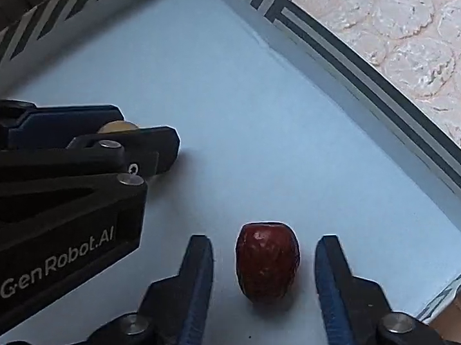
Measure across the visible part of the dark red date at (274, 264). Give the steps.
Physical size ≈ 2.1 cm
Endpoints: (235, 264), (299, 264)
Apparent size = 299 - 235 = 64 px
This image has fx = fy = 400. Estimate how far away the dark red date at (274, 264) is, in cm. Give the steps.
Distance = focal length * physical size / apparent size = 400 * 2.1 / 64 = 13.1 cm
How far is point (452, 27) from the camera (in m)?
0.184
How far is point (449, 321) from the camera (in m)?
0.120
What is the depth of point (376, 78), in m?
0.133
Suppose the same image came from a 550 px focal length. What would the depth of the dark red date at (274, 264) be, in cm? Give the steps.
Distance = focal length * physical size / apparent size = 550 * 2.1 / 64 = 18.0 cm
